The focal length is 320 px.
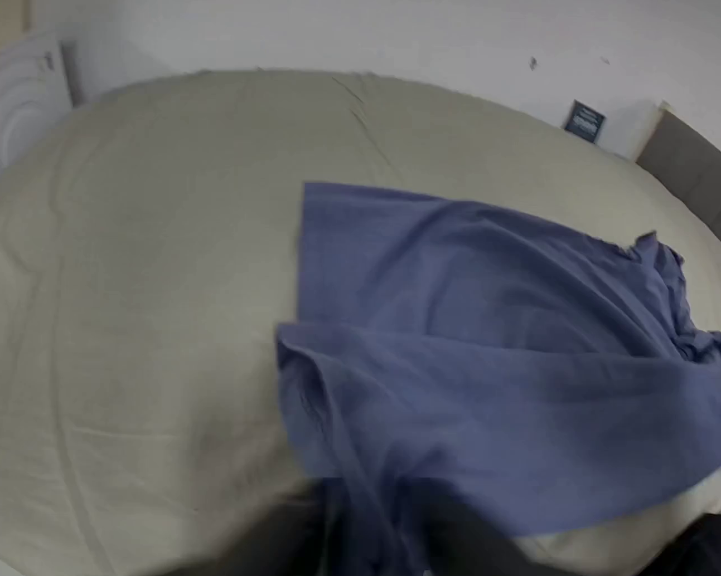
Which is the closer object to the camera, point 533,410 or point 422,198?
point 533,410

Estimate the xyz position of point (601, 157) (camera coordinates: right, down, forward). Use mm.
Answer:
(736, -449, 765)

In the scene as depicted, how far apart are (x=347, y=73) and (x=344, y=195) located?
2.338 ft

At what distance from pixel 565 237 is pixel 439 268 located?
207mm

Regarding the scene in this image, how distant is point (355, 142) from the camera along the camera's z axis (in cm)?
42.5

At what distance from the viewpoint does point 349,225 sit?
11.03 inches

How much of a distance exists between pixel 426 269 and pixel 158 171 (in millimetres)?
348

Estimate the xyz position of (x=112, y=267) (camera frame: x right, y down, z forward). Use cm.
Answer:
(-22.7, -3.0, 23.7)

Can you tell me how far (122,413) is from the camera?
163 mm

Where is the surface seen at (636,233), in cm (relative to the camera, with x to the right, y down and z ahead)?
(51.3, -13.0, 44.7)

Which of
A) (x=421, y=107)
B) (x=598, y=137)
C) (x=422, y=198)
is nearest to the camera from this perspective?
(x=422, y=198)

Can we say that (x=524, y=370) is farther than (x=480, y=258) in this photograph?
No

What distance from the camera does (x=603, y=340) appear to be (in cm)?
21.5

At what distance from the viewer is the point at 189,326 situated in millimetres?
211

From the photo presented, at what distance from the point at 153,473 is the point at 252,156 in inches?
13.95

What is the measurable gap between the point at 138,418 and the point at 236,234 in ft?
0.570

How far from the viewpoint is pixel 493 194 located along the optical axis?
38.9 centimetres

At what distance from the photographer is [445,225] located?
0.275m

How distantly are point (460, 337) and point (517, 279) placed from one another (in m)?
0.091

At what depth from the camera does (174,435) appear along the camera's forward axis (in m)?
0.161

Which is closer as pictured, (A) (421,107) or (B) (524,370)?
(B) (524,370)

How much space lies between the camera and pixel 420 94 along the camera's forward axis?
0.709 meters

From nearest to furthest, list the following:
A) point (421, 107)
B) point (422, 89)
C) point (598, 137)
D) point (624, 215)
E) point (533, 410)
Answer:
point (533, 410) < point (624, 215) < point (421, 107) < point (422, 89) < point (598, 137)
